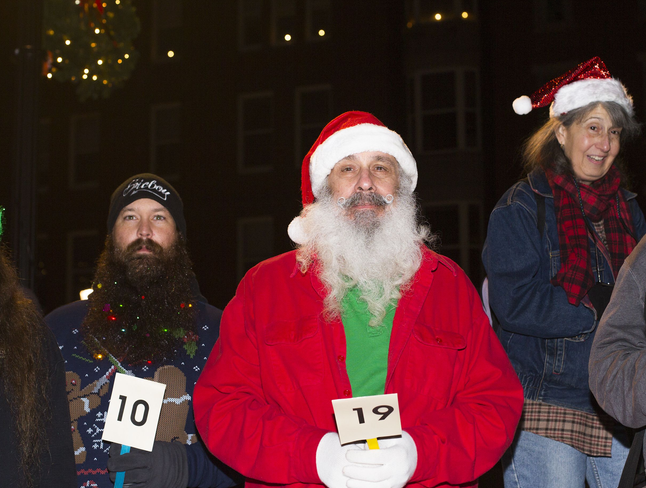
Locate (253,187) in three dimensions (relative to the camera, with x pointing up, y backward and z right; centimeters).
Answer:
(137, -1850, -167)

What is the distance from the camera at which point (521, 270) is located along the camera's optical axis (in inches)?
127

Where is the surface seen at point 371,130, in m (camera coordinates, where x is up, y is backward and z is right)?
(0.47, -3.18, 0.20)

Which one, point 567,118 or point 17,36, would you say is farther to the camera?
point 17,36

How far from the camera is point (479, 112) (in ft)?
58.0

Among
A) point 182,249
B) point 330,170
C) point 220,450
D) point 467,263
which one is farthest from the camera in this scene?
point 467,263

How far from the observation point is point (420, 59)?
17861mm

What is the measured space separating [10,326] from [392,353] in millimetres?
1437

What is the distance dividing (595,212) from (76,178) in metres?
18.8

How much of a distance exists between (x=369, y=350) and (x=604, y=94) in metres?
1.83

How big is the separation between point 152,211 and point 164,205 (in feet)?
0.24

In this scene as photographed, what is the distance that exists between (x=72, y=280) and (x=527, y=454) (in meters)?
18.6

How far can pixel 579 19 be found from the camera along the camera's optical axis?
17.1 m

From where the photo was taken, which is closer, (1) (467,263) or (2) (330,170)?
(2) (330,170)

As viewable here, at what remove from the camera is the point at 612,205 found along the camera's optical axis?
354 cm

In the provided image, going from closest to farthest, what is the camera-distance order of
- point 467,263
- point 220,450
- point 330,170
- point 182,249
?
point 220,450, point 330,170, point 182,249, point 467,263

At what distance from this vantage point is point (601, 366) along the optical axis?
254 centimetres

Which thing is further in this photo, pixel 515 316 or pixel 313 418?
pixel 515 316

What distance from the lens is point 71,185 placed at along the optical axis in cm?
2041

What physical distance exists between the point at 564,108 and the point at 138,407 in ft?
7.71

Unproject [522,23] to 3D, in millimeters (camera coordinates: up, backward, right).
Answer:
(4964, -17454, 4475)

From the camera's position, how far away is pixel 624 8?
1683 centimetres

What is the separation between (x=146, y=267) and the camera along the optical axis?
3.84 m
